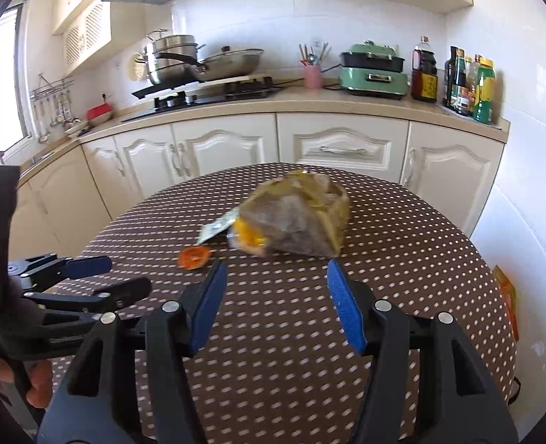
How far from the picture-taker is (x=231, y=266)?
0.773 feet

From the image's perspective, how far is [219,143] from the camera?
2.427 ft

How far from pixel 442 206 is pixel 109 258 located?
921 mm

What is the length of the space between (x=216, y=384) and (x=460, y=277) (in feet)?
0.848

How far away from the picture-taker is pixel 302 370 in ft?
0.468

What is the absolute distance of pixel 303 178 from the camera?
0.760 feet

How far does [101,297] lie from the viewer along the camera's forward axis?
10.4cm

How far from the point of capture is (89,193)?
1083 mm

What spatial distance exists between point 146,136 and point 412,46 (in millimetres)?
1360

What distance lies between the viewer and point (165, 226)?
297 millimetres

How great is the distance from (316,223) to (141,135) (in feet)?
3.027

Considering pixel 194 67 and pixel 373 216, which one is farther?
pixel 194 67

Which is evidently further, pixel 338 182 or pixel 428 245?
pixel 338 182

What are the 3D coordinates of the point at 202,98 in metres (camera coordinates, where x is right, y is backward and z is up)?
(-0.315, -0.841, 0.534)

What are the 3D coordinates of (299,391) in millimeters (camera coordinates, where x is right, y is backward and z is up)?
(18, -129, -124)

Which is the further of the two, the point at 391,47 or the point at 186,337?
the point at 391,47

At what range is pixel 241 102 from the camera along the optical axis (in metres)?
0.655

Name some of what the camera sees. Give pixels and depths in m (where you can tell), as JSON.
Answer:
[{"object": "white wall", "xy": [522, 208]}, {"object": "cream cabinet counter", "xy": [312, 102], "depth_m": 0.575}, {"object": "barcode", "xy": [213, 230], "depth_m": 0.263}, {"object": "green appliance", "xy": [373, 71], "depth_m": 0.551}, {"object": "pink utensil cup", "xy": [312, 76], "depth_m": 0.850}, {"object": "orange peel", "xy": [194, 257], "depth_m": 0.241}]
